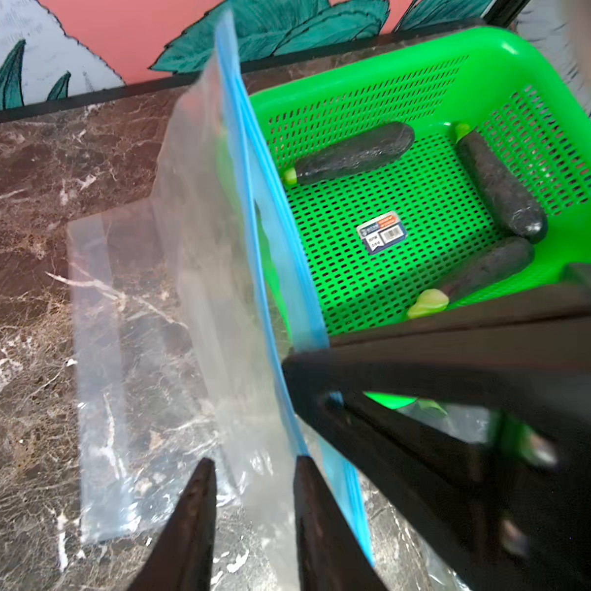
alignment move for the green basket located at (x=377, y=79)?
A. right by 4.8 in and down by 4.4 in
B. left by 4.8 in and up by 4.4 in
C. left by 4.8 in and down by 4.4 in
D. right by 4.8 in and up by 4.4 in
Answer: D. right by 4.8 in and up by 4.4 in
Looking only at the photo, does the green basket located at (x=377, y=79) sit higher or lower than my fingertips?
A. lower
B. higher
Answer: B. higher
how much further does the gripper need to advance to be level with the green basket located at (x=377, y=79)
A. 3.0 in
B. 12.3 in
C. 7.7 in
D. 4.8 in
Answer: B. 12.3 in
